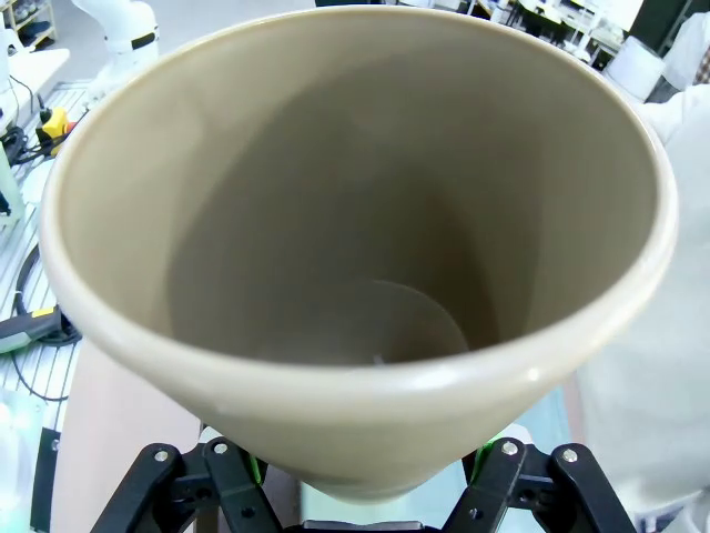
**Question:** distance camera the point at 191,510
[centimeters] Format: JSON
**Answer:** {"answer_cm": 8.7}

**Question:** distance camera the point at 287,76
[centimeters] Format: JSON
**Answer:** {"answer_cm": 10.2}

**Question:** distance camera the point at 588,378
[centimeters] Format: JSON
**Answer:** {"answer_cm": 43.9}

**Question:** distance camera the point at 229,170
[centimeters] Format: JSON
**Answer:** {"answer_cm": 10.8}

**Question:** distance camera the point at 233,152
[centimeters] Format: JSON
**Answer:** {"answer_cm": 10.6}

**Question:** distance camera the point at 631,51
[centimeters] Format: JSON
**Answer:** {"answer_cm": 203.4}

